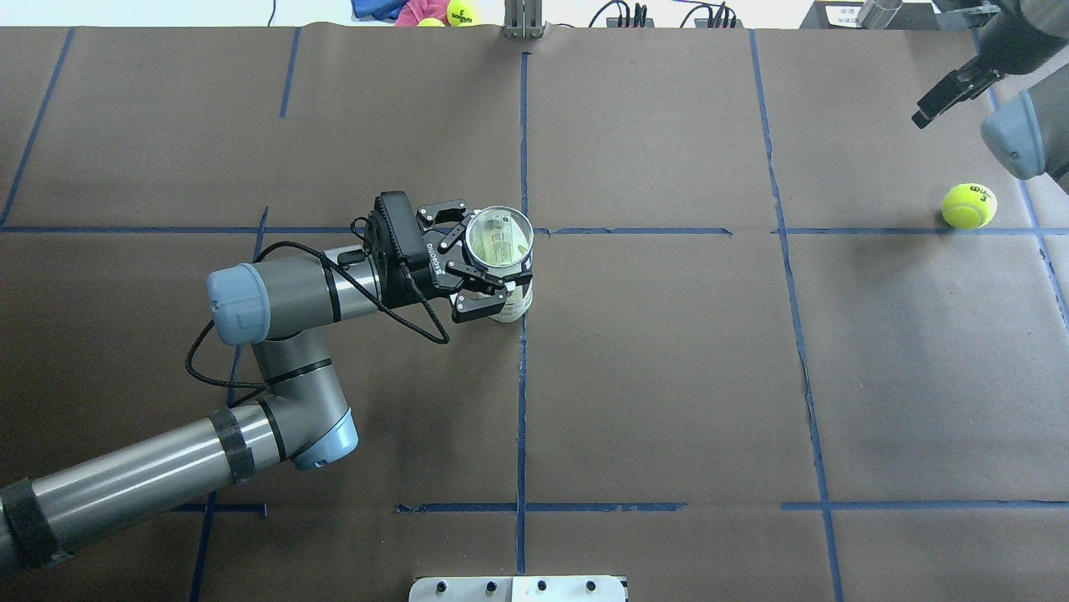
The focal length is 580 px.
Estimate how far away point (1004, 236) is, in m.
0.899
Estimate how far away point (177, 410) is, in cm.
79.4
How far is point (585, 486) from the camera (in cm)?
76.5
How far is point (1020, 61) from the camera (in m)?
0.634
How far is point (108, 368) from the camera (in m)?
0.819
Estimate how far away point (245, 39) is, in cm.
102.7
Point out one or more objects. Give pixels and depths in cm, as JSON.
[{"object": "background yellow tennis ball", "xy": [458, 12], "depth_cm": 112.3}, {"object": "grey metal post", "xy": [523, 18], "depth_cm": 99.0}, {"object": "background black cables", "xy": [723, 17], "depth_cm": 112.7}, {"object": "pink cloth in background", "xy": [415, 11], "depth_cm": 115.9}, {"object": "blue cloth in background", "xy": [362, 10], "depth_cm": 117.6}]
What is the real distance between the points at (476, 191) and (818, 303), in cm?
54.4
